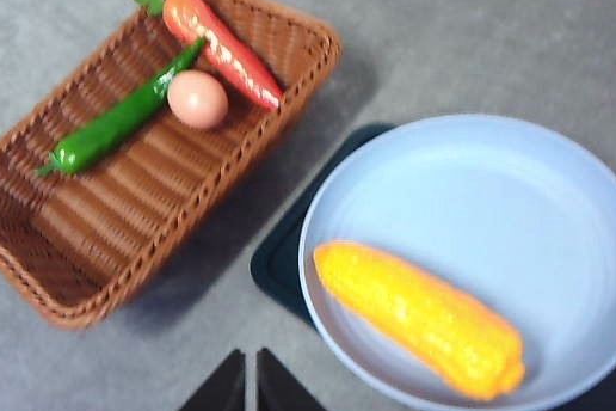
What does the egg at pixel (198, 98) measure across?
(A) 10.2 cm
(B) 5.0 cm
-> (B) 5.0 cm
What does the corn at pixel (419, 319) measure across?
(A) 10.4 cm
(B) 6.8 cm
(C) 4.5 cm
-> (C) 4.5 cm
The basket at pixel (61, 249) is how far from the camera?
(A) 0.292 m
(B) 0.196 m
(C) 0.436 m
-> (C) 0.436 m
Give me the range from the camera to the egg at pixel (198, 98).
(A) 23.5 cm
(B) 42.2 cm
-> (B) 42.2 cm
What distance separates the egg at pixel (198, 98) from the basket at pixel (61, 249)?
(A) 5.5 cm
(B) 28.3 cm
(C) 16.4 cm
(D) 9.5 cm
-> (C) 16.4 cm
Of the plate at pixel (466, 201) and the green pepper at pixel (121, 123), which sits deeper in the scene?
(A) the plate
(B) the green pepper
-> (B) the green pepper
